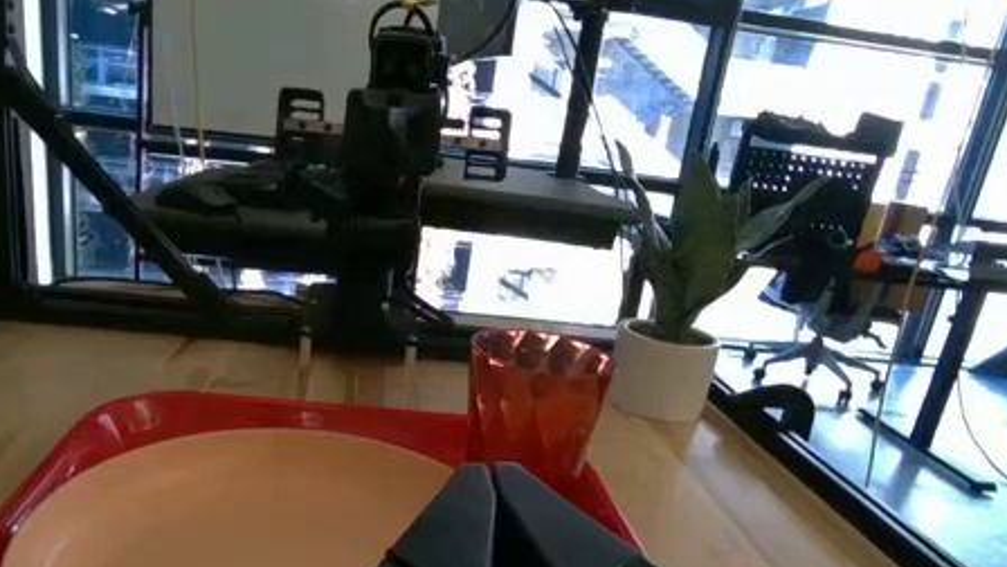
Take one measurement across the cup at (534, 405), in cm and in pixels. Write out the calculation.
Actual size ≈ 8.1 cm
Endpoints: (471, 386), (593, 423)
Size in the image = √((593 - 471)² + (423 - 386)²) = 127 px
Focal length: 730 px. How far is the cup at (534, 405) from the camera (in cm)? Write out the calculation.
Depth = focal length × actual size / size in the image = 730 × 8.1 / 127 = 46.6 cm
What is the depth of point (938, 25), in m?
3.51
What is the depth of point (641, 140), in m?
3.54
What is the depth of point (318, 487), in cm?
46.1
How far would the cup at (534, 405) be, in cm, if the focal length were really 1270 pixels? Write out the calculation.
Depth = focal length × actual size / size in the image = 1270 × 8.1 / 127 = 81.0 cm
